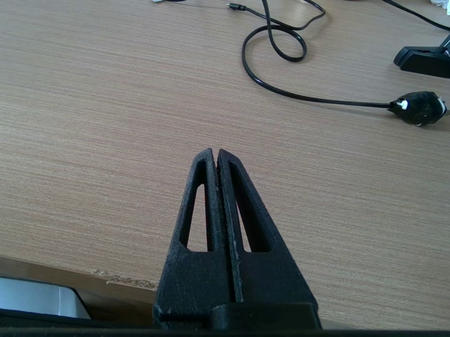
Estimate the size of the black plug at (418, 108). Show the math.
Physical size ~ 3.6 cm
Opposite edges: (410, 93), (427, 124)
Size in the image = sqrt((427 - 410)**2 + (124 - 93)**2) = 35 px
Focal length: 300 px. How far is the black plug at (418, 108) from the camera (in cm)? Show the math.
Depth = focal length * physical size / size in the image = 300 * 3.6 / 35 = 30.9 cm
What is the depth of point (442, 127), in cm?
30.1
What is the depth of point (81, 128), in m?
0.256
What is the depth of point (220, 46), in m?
0.351
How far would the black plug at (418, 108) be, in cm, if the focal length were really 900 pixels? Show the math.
Depth = focal length * physical size / size in the image = 900 * 3.6 / 35 = 92.6 cm
